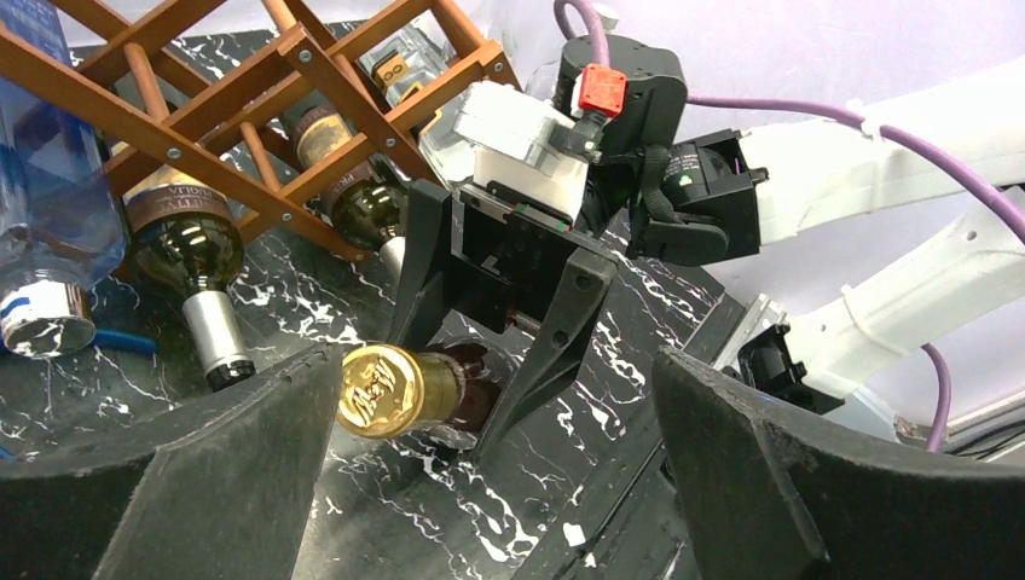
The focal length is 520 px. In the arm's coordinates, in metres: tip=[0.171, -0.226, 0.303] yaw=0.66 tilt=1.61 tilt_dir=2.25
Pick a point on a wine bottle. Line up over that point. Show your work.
Wine bottle: at (186, 253)
Where the gripper would land: below the image
Offset right in the image ≈ -0.151 m
Offset up in the image ≈ 0.172 m
Image right, in the arm's axes = (cos(yaw), sin(yaw)) = (cos(0.66), sin(0.66)) = (0.790, 0.613)
Image up, in the arm's axes = (-sin(yaw), cos(yaw)) = (-0.613, 0.790)
Move = offset right × image right + offset up × image up = -0.151 × (0.790, 0.613) + 0.172 × (-0.613, 0.790) = (-0.225, 0.043) m
New position = tip + move = (0.171, -0.226) + (-0.225, 0.043) = (-0.054, -0.183) m
Length of the move = √((-0.225)² + 0.043²) = 0.229 m
Already lined up (within 0.02 m)? 0.229 ≥ 0.02, so no
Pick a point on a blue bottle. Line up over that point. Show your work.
Blue bottle: at (62, 224)
Where the gripper would land: below the image
Offset right in the image ≈ -0.186 m
Offset up in the image ≈ 0.115 m
Image right, in the arm's axes = (cos(yaw), sin(yaw)) = (cos(0.66), sin(0.66)) = (0.790, 0.613)
Image up, in the arm's axes = (-sin(yaw), cos(yaw)) = (-0.613, 0.790)
Move = offset right × image right + offset up × image up = -0.186 × (0.790, 0.613) + 0.115 × (-0.613, 0.790) = (-0.217, -0.023) m
New position = tip + move = (0.171, -0.226) + (-0.217, -0.023) = (-0.046, -0.249) m
Length of the move = √((-0.217)² + (-0.023)²) = 0.218 m
Already lined up (within 0.02 m)? 0.218 ≥ 0.02, so no
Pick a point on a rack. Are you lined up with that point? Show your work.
Rack: at (300, 65)
Where the gripper would land: below the image
Offset right in the image ≈ -0.107 m
Offset up in the image ≈ 0.239 m
Image right, in the arm's axes = (cos(yaw), sin(yaw)) = (cos(0.66), sin(0.66)) = (0.790, 0.613)
Image up, in the arm's axes = (-sin(yaw), cos(yaw)) = (-0.613, 0.790)
Move = offset right × image right + offset up × image up = -0.107 × (0.790, 0.613) + 0.239 × (-0.613, 0.790) = (-0.231, 0.123) m
New position = tip + move = (0.171, -0.226) + (-0.231, 0.123) = (-0.060, -0.103) m
Length of the move = √((-0.231)² + 0.123²) = 0.262 m
Lined up (within 0.02 m)? 0.262 ≥ 0.02, so no
